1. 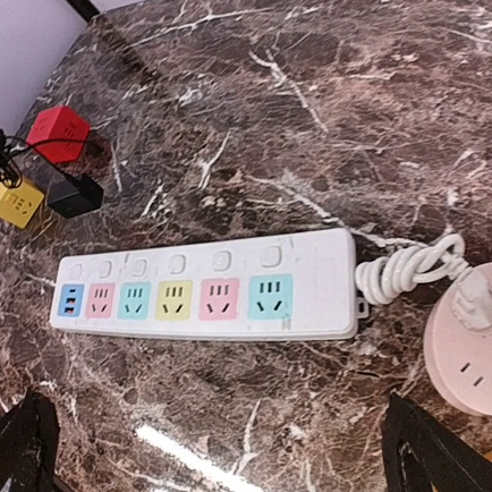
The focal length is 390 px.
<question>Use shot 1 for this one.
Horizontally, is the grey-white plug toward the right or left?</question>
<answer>right</answer>
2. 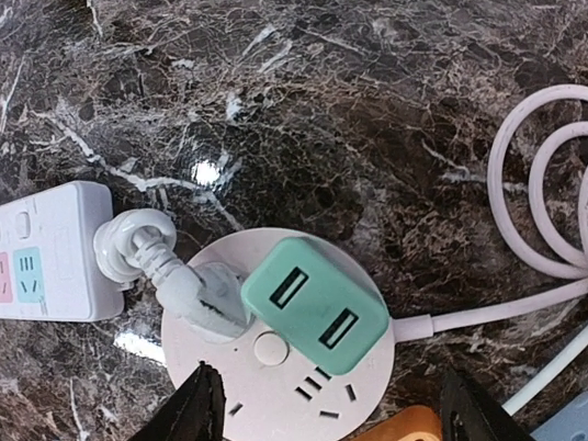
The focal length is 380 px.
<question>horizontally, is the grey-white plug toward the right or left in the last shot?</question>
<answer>left</answer>
